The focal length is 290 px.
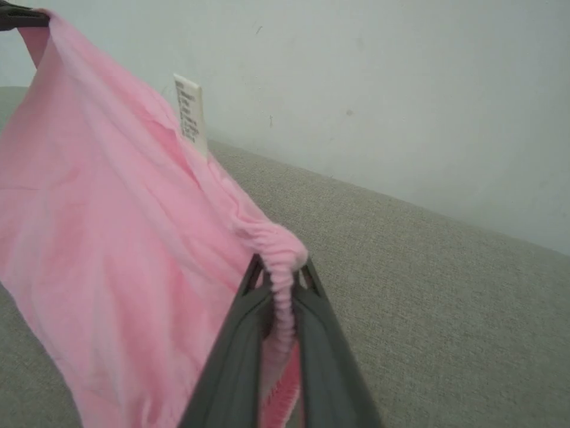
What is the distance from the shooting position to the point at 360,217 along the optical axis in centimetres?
31.3

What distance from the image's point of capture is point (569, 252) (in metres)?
0.42

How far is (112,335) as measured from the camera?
0.16m

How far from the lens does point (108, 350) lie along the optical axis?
153mm

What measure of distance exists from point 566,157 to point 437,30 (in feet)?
0.74

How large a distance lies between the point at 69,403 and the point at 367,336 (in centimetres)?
18.0

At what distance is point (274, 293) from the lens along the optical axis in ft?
0.27

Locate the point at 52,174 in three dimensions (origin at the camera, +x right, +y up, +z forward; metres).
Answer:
(-0.176, 0.030, 0.215)

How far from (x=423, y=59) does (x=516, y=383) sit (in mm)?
340

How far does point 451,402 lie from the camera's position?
0.17 m

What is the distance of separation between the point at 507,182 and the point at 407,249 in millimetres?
241

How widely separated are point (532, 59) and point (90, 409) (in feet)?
1.58

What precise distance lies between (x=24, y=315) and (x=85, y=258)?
0.05 meters

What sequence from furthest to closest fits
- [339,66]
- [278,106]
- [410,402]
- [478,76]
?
1. [278,106]
2. [339,66]
3. [478,76]
4. [410,402]

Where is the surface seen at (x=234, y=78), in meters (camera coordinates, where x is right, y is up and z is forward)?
(-0.084, 0.223, 0.479)

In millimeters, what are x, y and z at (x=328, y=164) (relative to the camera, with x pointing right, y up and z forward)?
(76, 85, 510)

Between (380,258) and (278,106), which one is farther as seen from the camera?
(278,106)

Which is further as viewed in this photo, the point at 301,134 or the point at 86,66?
the point at 301,134

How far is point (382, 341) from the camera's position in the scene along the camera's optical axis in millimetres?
200

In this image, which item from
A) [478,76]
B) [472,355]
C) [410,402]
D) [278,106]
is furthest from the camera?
[278,106]

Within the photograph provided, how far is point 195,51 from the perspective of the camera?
1.550 feet

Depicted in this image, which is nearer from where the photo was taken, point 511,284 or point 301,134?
point 511,284

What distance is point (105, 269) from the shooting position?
17.9cm
